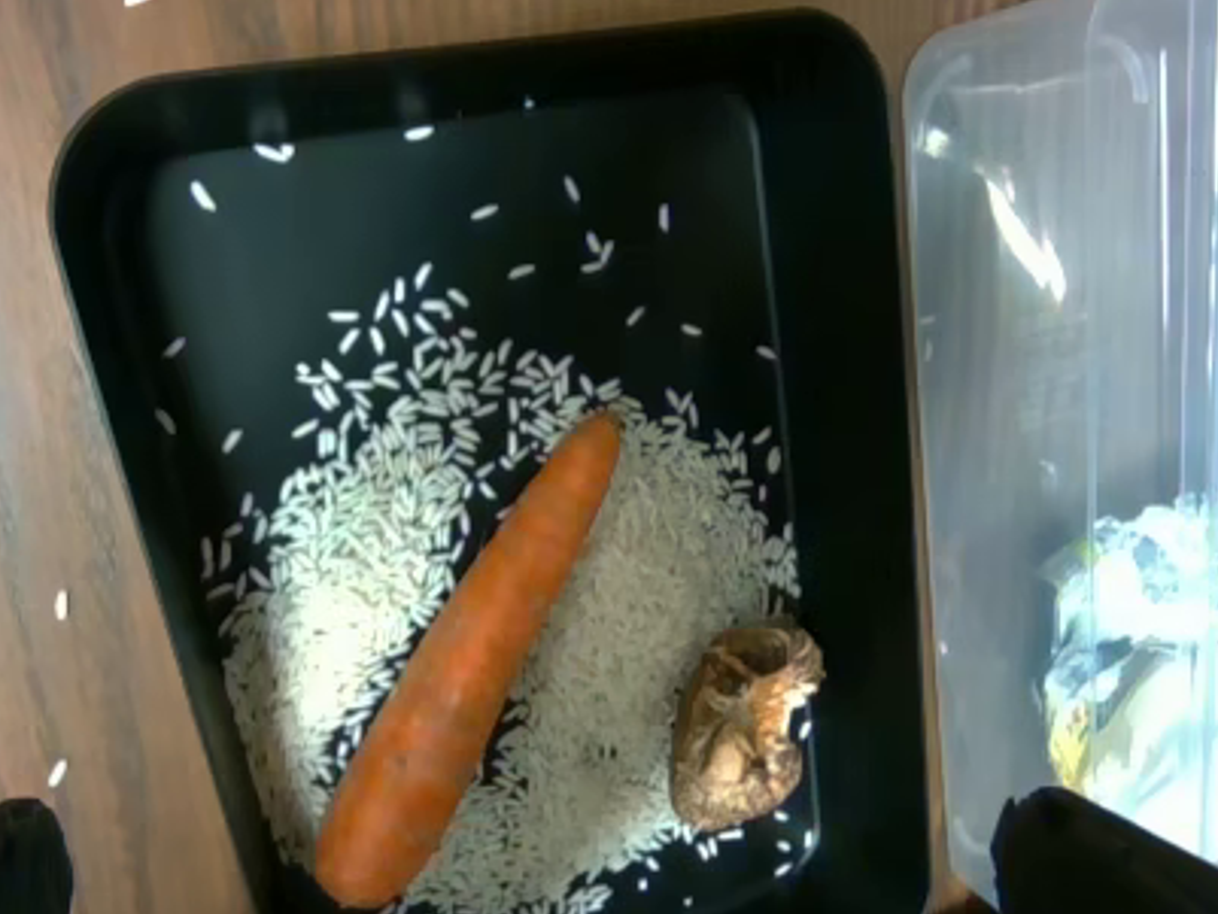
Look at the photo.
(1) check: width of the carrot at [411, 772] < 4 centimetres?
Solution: Yes
